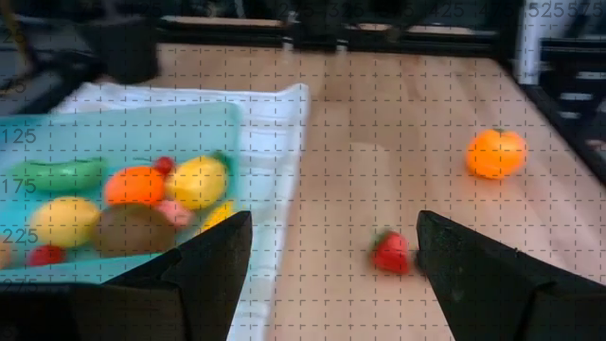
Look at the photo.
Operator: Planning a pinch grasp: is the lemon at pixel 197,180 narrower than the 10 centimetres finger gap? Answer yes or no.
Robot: Yes
